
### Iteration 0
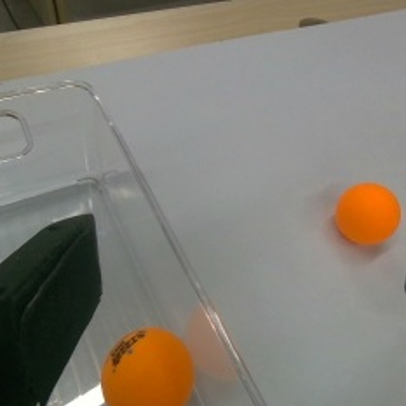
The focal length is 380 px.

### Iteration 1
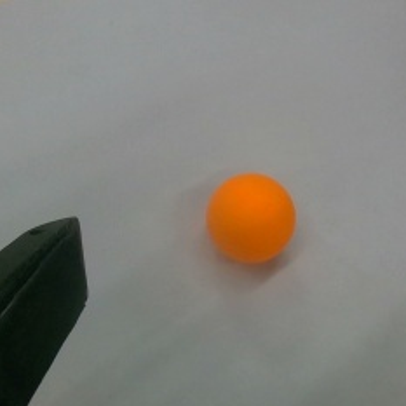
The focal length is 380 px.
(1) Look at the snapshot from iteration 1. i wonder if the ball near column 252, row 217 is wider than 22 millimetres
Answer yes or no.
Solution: Yes.
